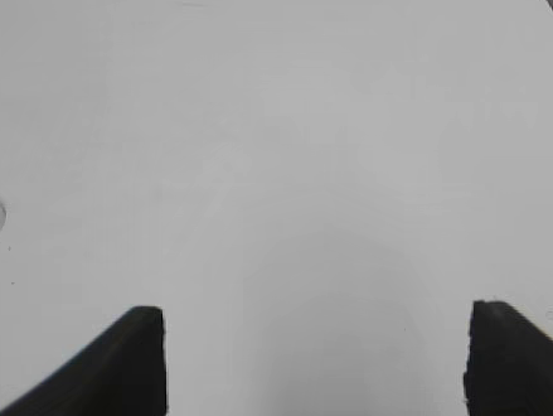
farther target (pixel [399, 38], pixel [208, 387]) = Pixel [399, 38].
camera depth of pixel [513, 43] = 52.4 cm.
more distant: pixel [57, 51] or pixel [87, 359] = Pixel [57, 51].
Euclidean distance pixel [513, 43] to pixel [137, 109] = 32.0 cm.
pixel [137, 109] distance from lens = 50.1 cm.
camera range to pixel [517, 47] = 52.1 cm.
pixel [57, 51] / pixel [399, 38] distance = 29.3 cm.
